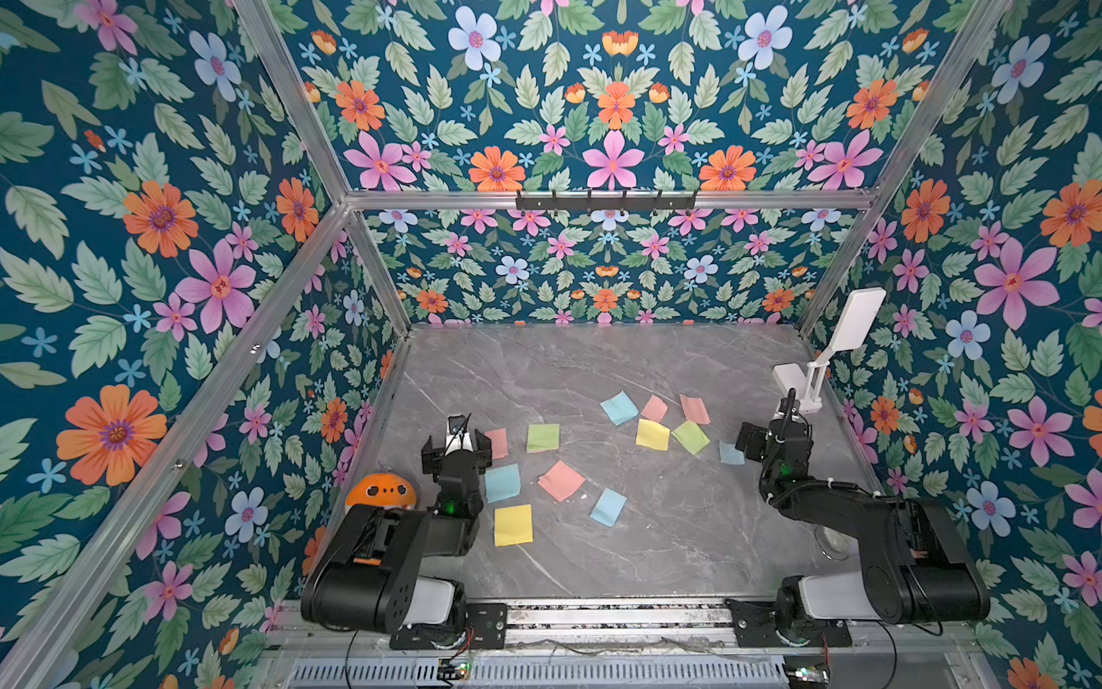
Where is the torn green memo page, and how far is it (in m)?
(689, 433), 1.006 m
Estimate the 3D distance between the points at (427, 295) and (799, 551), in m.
1.097
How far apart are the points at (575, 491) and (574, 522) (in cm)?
6.4
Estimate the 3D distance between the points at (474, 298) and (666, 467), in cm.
68.9
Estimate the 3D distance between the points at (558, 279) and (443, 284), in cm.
31.1
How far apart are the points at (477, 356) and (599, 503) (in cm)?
53.2
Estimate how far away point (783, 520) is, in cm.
88.2
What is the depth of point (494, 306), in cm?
120.7
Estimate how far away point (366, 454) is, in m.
1.022
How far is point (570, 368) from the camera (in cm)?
113.4
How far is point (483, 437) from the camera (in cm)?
85.9
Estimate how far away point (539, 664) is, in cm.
71.6
